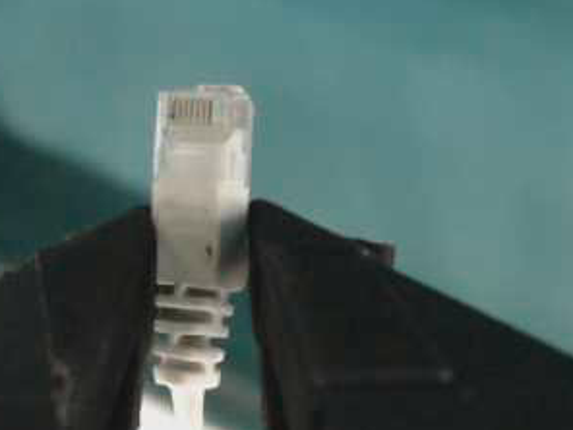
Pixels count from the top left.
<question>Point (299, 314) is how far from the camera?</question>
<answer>0.107 m</answer>
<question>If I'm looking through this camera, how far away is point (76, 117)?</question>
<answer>0.228 m</answer>
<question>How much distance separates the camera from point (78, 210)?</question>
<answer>0.231 m</answer>
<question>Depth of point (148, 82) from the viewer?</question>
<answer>0.224 m</answer>
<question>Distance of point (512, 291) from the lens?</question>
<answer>0.218 m</answer>
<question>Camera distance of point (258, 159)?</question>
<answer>0.223 m</answer>
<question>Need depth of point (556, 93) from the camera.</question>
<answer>0.211 m</answer>
